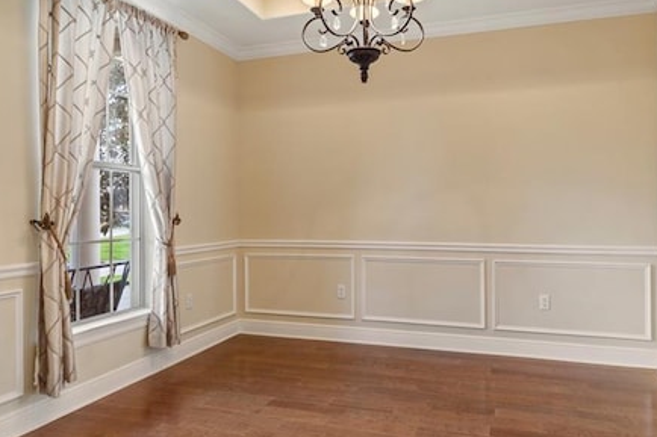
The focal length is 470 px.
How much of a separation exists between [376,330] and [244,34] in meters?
2.96

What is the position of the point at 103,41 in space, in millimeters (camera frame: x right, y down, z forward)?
(-1443, -1145, 3049)

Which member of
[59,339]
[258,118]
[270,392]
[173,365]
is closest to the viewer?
[59,339]

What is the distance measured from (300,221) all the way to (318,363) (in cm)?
137

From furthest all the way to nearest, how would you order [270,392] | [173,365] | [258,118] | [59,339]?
1. [258,118]
2. [173,365]
3. [270,392]
4. [59,339]

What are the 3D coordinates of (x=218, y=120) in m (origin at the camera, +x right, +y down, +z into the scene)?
(-1.02, -0.93, 4.40)

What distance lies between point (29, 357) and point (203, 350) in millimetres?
1607

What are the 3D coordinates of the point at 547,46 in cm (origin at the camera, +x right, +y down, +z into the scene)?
(178, -140, 368)

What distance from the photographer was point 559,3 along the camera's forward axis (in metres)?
3.51

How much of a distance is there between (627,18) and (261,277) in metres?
3.85

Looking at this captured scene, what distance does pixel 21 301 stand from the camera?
266cm

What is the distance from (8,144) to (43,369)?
4.14 feet

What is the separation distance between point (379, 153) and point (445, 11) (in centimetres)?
129

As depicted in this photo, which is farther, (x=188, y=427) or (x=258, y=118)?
(x=258, y=118)

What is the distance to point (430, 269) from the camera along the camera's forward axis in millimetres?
4070

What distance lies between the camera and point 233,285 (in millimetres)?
4654

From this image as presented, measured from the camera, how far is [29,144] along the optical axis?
269 centimetres

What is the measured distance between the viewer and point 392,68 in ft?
13.5

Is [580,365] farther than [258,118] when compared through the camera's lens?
No

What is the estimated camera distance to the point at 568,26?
362 centimetres

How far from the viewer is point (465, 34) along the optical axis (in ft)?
12.8

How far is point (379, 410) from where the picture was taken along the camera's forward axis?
287cm

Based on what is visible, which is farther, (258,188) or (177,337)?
(258,188)
